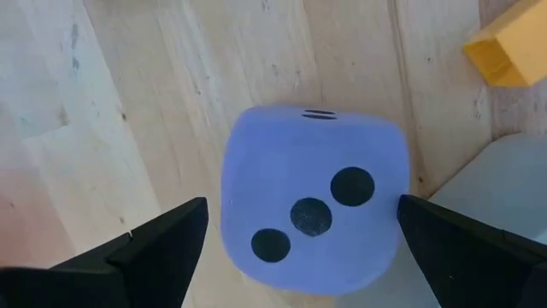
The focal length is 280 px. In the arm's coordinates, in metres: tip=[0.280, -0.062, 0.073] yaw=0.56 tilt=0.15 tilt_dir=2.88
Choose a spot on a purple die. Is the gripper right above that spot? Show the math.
Purple die: at (312, 217)
Going straight down, the gripper lands at: (301, 204)
Gap right in the image: about 0.004 m
Gap up in the image: about -0.006 m
Image right, in the arm's axes = (cos(yaw), sin(yaw)) = (cos(0.56), sin(0.56)) = (0.847, 0.531)
Image up, in the arm's axes = (-sin(yaw), cos(yaw)) = (-0.531, 0.847)
Move = gap right * image right + gap up * image up = 0.004 * (0.847, 0.531) + (-0.006) * (-0.531, 0.847) = (0.007, -0.003) m
Target = tip + move = (0.280, -0.062) + (0.007, -0.003) = (0.287, -0.065) m
Distance to move = sqrt(0.007^2 + (-0.003)^2) = 0.008 m
Lined up (within 0.02 m)? 0.008 < 0.02, so yes
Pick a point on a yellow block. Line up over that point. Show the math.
Yellow block: at (512, 51)
Going straight down, the gripper lands at: (301, 204)
Gap right in the image: about 0.098 m
Gap up in the image: about 0.061 m
Image right, in the arm's axes = (cos(yaw), sin(yaw)) = (cos(0.56), sin(0.56)) = (0.847, 0.531)
Image up, in the arm's axes = (-sin(yaw), cos(yaw)) = (-0.531, 0.847)
Move = gap right * image right + gap up * image up = 0.098 * (0.847, 0.531) + 0.061 * (-0.531, 0.847) = (0.051, 0.104) m
Target = tip + move = (0.280, -0.062) + (0.051, 0.104) = (0.331, 0.042) m
Distance to move = sqrt(0.051^2 + 0.104^2) = 0.116 m
Lined up before the move (within 0.02 m)? 0.116 >= 0.02, so no
